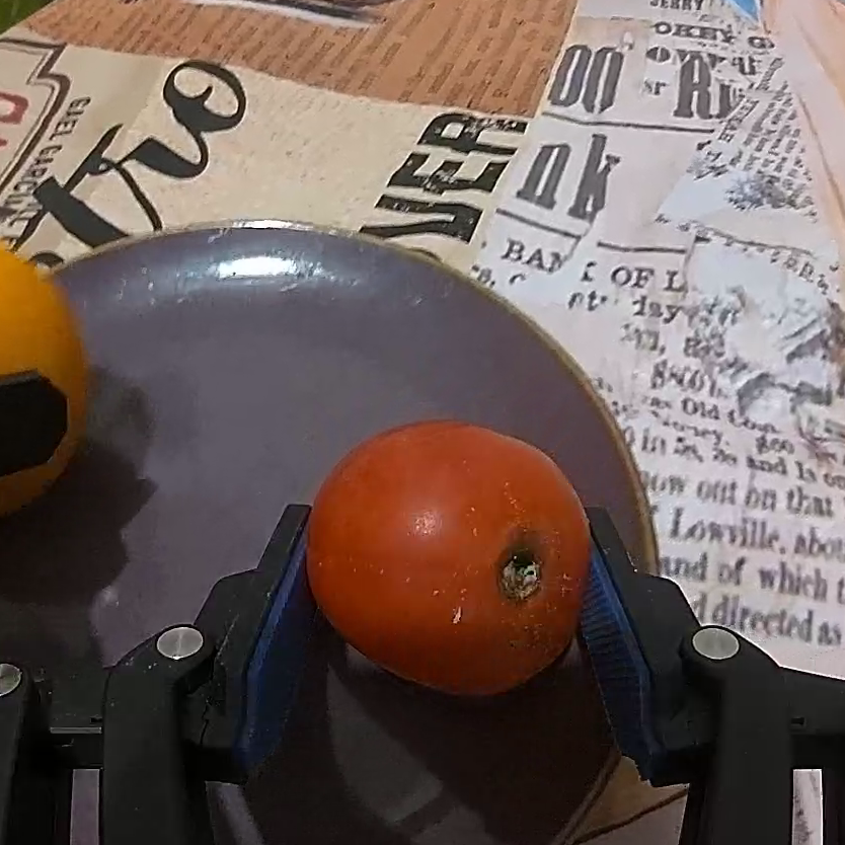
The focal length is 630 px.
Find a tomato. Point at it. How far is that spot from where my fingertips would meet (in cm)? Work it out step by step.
Where the fingertips would meet: pixel (447, 545), depth ≈ 12.9 cm
Tomato: pixel (450, 553), depth ≈ 8.6 cm
Forward = object depth − fingertip depth = 8.6 − 12.9 = -4.3 cm
Right of the fingertips ≈ 0.0 cm
Down from the fingertips ≈ -1.1 cm
Straight-line distance = √(forward² + right² + down²) = √((-4.3)² + 0.0² + (-1.1)²) = 4.4 cm
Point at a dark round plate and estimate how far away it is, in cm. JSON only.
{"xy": [278, 330], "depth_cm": 16.8}
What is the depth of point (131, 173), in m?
0.235
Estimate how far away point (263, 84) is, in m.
0.269
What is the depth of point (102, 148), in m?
0.245
